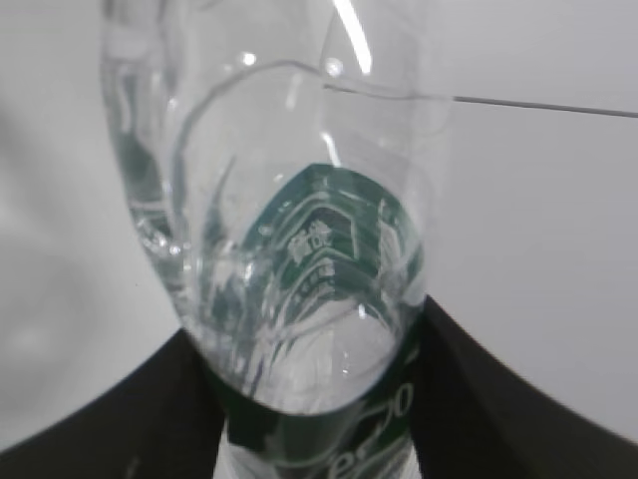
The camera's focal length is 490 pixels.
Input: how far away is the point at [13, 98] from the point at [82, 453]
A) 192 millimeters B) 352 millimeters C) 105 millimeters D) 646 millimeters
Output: A
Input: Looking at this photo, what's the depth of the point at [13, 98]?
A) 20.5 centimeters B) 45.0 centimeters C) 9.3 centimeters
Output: A
